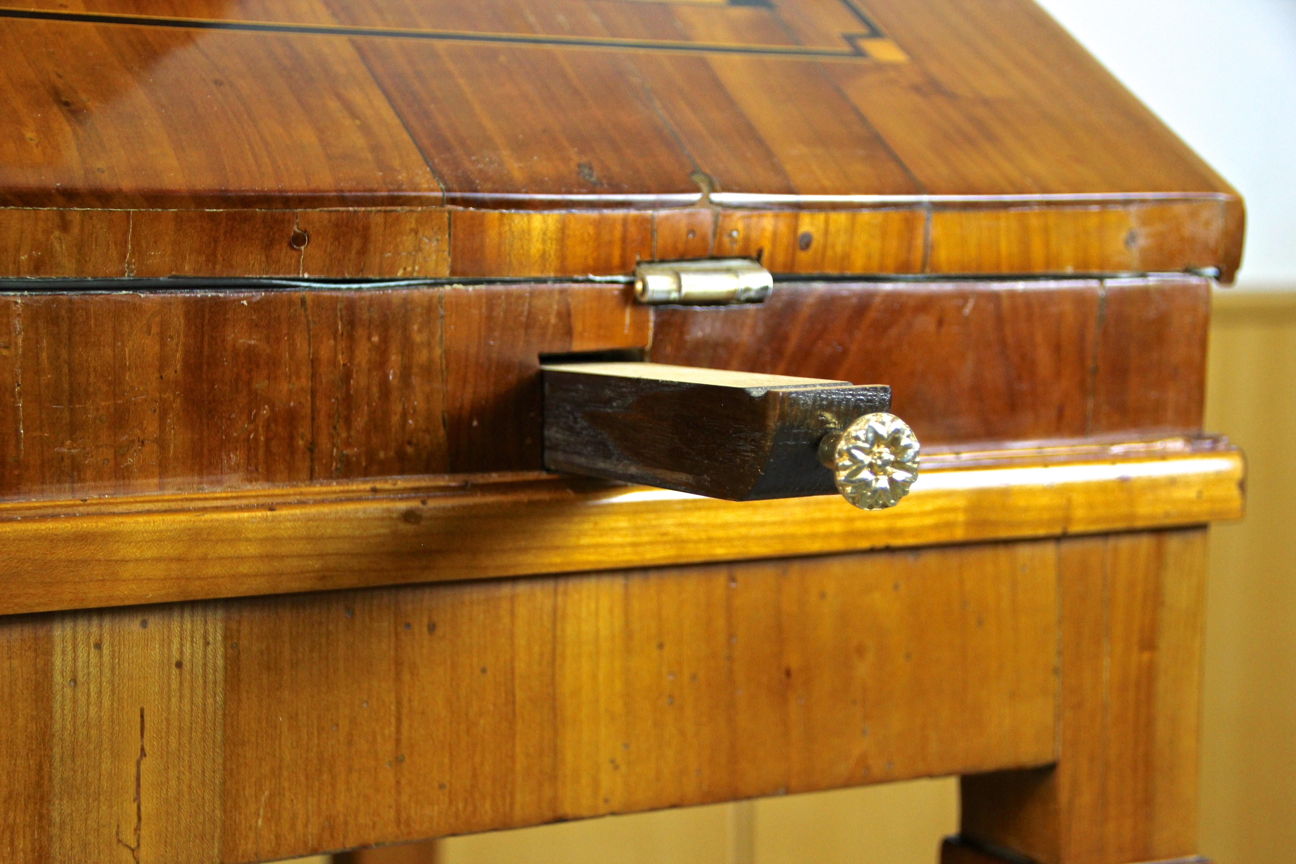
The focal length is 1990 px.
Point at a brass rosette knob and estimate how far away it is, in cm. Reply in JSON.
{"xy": [872, 460], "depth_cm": 52.3}
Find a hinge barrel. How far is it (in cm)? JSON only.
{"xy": [703, 281], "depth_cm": 63.5}
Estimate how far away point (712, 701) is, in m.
0.660
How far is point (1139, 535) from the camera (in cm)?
71.0
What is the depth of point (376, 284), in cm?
60.8
